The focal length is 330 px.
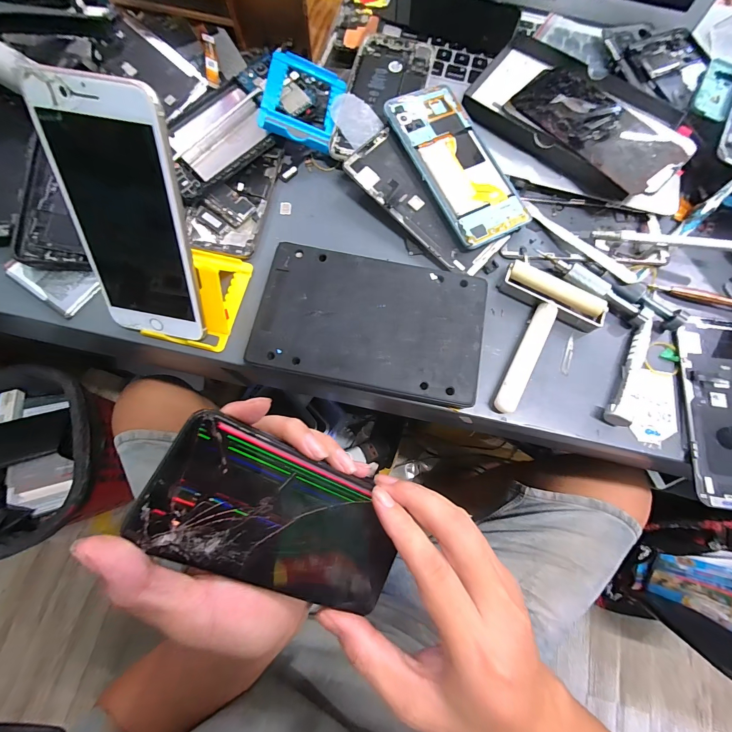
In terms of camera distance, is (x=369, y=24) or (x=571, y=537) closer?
(x=369, y=24)

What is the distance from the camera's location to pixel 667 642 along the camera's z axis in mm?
828

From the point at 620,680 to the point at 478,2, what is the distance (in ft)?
4.410

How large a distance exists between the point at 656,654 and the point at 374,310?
1195 millimetres

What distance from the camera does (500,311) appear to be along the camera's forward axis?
282 millimetres

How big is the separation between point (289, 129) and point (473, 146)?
0.548 feet

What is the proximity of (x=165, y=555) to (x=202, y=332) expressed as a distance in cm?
15.2

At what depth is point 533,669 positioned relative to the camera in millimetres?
179

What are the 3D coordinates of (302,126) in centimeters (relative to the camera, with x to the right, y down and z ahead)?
(-5.8, -21.9, 30.0)

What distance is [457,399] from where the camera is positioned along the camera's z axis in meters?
0.249

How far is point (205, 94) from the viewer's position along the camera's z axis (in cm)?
30.4

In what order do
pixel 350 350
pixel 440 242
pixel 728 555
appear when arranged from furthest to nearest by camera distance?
pixel 728 555, pixel 440 242, pixel 350 350

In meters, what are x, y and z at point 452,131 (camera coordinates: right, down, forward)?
(0.079, -0.215, 0.302)

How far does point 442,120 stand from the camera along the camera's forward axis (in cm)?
30.1

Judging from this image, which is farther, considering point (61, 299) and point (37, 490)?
point (37, 490)

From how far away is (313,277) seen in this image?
0.885 feet

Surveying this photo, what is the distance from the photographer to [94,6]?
0.335 meters

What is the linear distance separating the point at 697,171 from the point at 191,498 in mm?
501

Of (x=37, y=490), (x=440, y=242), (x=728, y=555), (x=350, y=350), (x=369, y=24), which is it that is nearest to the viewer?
(x=350, y=350)

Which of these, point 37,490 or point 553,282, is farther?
point 37,490

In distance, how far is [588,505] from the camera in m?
0.442

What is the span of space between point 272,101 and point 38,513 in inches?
30.76

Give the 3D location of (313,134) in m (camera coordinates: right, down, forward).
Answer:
(-0.048, -0.213, 0.303)
